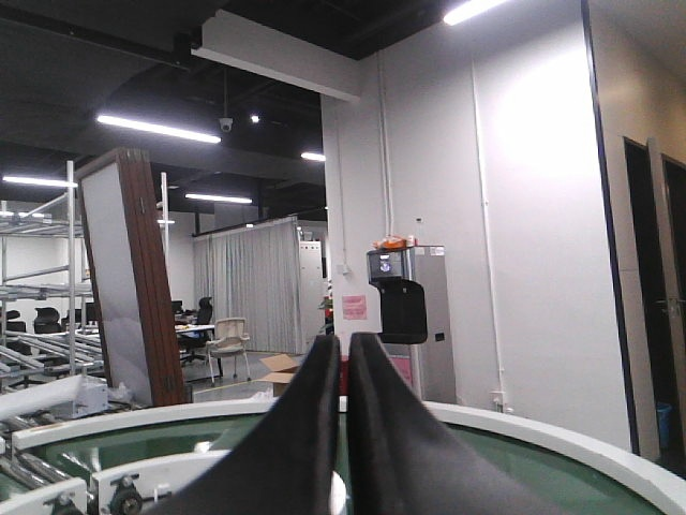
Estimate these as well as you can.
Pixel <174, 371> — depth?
206 cm
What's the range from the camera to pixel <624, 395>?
300 cm
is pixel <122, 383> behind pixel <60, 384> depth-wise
yes
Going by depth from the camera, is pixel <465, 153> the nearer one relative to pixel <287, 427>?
no
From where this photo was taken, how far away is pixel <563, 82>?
325 cm
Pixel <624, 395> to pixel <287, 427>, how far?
342 cm
